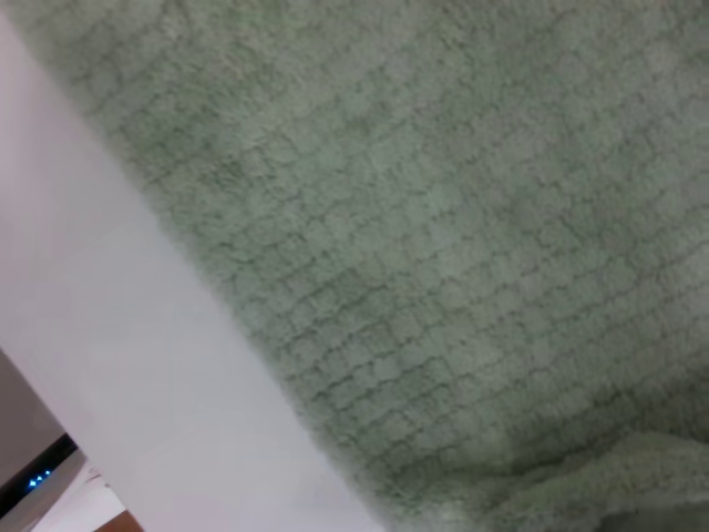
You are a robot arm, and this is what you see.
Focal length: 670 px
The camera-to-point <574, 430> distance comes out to 21 cm.
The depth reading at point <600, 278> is 19 cm.
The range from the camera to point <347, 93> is 19 cm.
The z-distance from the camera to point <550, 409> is 21 cm.
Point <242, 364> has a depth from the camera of 22 cm.
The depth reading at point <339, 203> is 20 cm.
